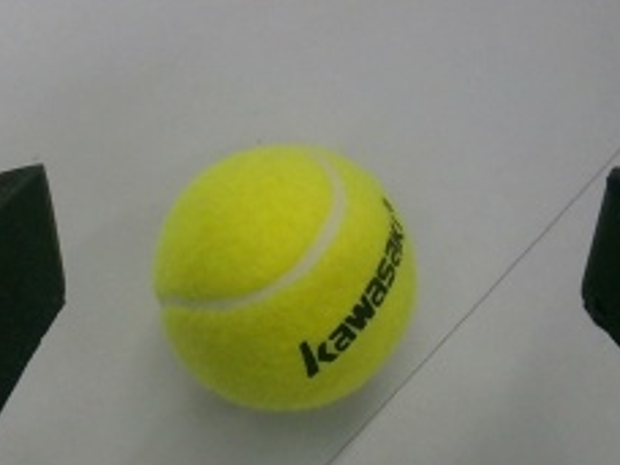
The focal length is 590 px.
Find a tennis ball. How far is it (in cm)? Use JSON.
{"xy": [284, 262], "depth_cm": 12.3}
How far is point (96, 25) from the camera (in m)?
0.22
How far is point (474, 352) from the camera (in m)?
0.18
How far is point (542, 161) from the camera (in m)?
0.21
